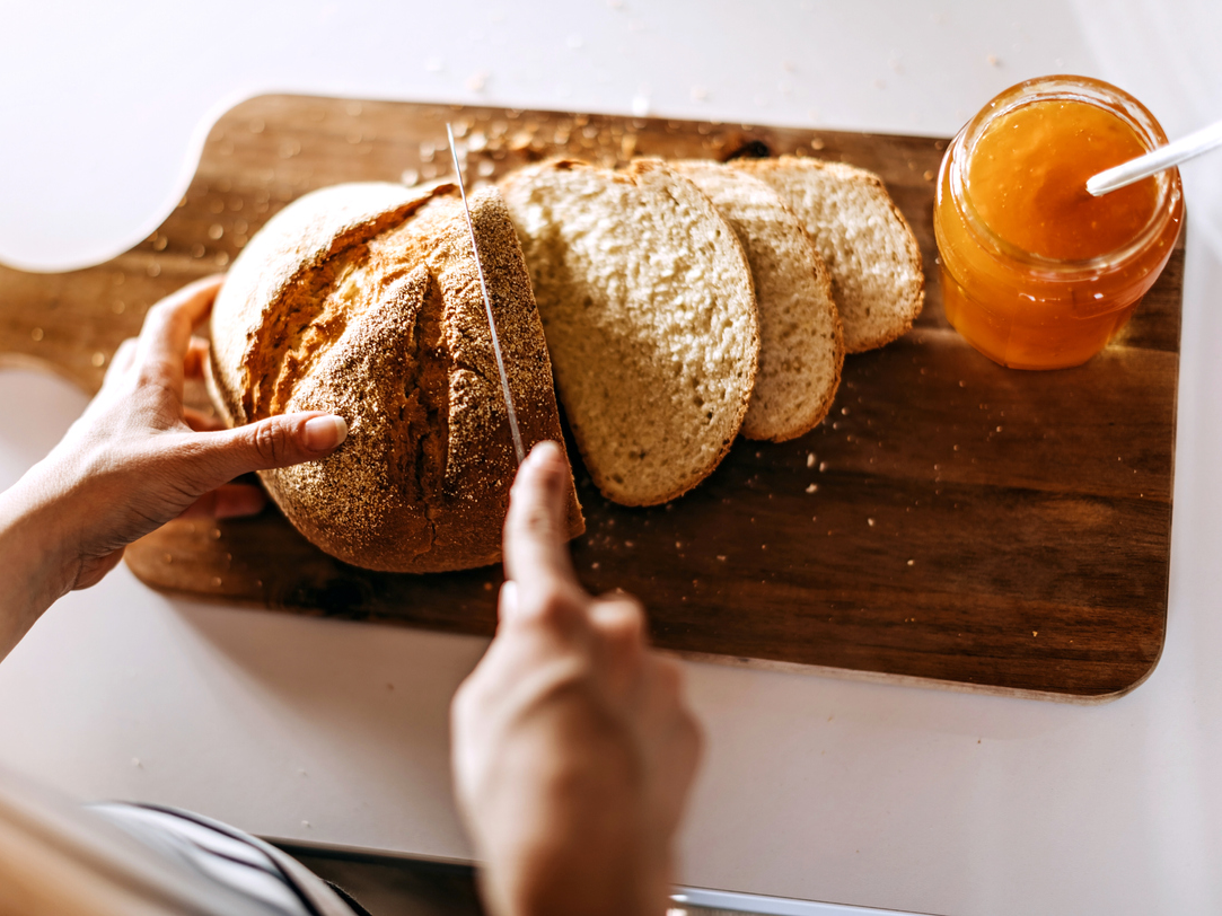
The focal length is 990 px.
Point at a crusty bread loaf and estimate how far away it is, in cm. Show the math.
Pixel: (390, 368)
Opposite edges: (334, 186), (449, 569)
Size in pixels = √((449 - 334)² + (569 - 186)²) = 400 px
Physical size ≈ 14.5 cm
Distance from the camera = focal length · physical size / size in pixels = 990 · 14.5 / 400 = 35.9 cm
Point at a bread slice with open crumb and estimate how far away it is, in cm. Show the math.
Pixel: (639, 318)
Opposite edges: (597, 168), (685, 491)
Size in pixels = √((685 - 597)² + (491 - 168)²) = 335 px
Physical size ≈ 13.2 cm
Distance from the camera = focal length · physical size / size in pixels = 990 · 13.2 / 335 = 39.0 cm
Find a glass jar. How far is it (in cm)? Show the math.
Pixel: (1048, 222)
Opposite edges: (1017, 367), (1082, 78)
Size in pixels = √((1082 - 1017)² + (367 - 78)²) = 296 px
Physical size ≈ 11.0 cm
Distance from the camera = focal length · physical size / size in pixels = 990 · 11.0 / 296 = 36.8 cm
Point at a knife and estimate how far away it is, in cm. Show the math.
Pixel: (488, 302)
Opposite edges: (448, 124), (521, 461)
Size in pixels = √((521 - 448)² + (461 - 124)²) = 345 px
Physical size ≈ 11.9 cm
Distance from the camera = focal length · physical size / size in pixels = 990 · 11.9 / 345 = 34.1 cm
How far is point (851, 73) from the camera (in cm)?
46.6
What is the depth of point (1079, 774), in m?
0.416
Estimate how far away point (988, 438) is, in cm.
41.8
